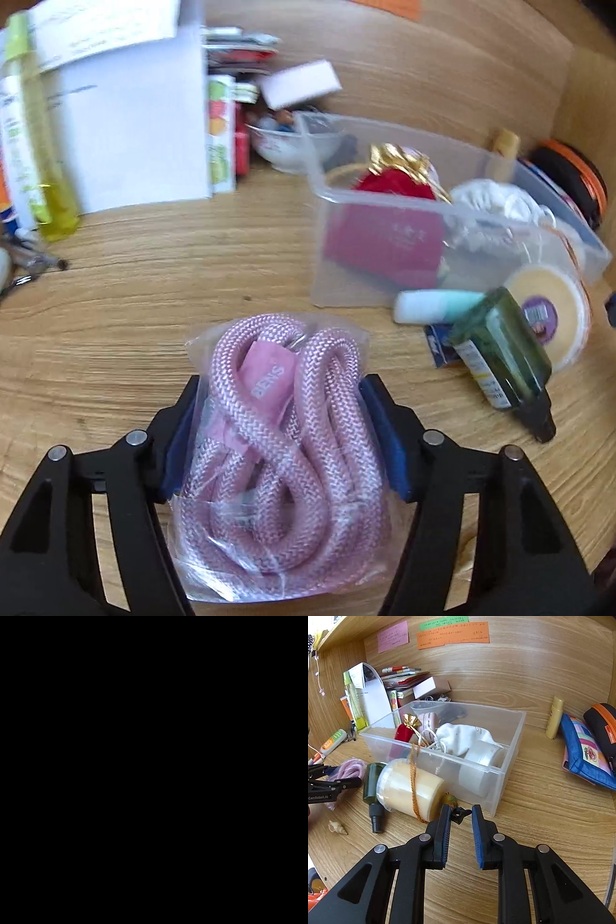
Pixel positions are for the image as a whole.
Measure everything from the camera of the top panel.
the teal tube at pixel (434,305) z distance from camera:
15.1 centimeters
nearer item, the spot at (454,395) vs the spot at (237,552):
the spot at (237,552)
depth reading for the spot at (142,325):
14.1 centimeters
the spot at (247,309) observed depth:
15.9 centimeters
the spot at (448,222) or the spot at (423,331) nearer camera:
the spot at (448,222)
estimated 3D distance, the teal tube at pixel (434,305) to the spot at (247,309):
10.3 centimeters
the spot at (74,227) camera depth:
18.9 centimeters
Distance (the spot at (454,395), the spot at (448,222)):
8.8 centimeters
